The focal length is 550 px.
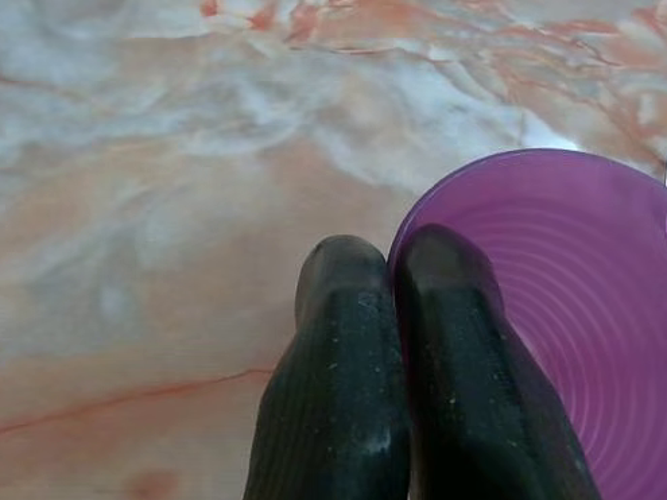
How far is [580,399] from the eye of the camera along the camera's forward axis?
0.12 meters

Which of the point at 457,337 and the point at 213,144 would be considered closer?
the point at 457,337

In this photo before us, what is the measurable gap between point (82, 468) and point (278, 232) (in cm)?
9.1

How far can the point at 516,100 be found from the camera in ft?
0.77

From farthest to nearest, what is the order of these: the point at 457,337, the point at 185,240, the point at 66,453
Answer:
the point at 185,240
the point at 66,453
the point at 457,337

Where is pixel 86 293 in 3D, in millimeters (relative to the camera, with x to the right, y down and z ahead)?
(-77, 13, 173)

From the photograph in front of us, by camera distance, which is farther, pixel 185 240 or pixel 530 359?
pixel 185 240

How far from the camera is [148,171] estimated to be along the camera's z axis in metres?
0.20

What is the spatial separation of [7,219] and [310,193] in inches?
3.98

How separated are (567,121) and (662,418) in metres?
0.16

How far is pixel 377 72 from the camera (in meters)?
0.23

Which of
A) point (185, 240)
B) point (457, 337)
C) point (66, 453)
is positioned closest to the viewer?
point (457, 337)

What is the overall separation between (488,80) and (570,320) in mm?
146

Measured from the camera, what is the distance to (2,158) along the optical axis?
0.625 feet

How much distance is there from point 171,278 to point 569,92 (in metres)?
0.19

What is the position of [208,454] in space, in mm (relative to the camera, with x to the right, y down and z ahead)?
(-35, 58, 157)

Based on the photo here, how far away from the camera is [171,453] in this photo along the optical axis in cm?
15.5

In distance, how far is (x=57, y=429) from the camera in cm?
15.5

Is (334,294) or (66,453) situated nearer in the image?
(334,294)

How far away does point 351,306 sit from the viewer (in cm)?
6.8

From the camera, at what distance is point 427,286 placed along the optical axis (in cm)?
7.2

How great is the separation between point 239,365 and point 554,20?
0.23 metres

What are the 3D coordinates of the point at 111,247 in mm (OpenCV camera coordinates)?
(-73, -1, 180)
